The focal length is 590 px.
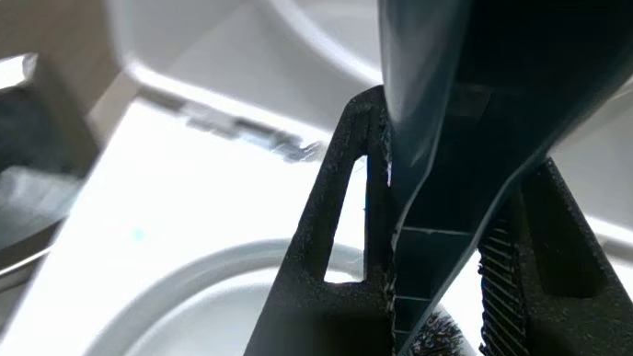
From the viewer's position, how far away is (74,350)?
39.2 centimetres

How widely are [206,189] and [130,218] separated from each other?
0.06m

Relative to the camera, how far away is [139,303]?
0.41 meters

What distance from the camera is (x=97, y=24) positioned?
891 mm

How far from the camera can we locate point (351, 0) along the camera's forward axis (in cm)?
32.8

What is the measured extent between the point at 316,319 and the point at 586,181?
12.69 inches

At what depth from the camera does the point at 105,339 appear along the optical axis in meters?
0.41

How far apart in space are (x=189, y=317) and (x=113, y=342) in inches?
2.41

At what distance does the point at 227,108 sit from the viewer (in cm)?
42.5

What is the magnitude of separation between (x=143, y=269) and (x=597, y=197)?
0.30 meters

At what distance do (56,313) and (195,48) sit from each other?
192 mm

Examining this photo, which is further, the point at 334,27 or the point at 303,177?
the point at 303,177

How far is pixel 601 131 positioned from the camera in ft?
1.04

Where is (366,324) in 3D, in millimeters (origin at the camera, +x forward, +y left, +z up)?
(77, -7, -19)

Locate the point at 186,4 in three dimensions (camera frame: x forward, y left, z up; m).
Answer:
(0.354, 0.077, 0.104)

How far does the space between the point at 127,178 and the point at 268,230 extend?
110 millimetres

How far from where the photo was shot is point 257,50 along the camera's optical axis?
0.36 metres

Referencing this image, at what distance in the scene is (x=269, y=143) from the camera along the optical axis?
442mm

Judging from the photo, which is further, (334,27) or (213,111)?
(213,111)

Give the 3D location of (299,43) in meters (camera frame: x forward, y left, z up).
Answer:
(0.344, 0.009, 0.079)
